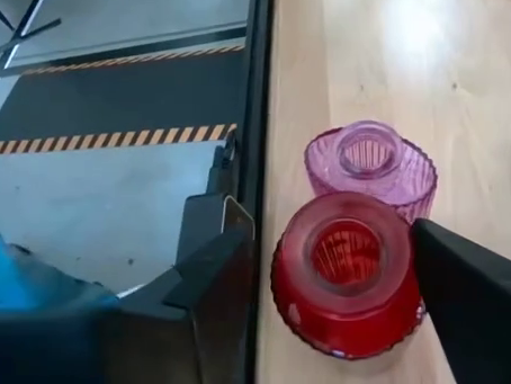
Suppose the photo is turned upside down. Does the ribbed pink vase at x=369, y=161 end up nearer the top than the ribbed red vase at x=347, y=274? no
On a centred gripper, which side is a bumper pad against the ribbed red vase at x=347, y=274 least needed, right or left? left
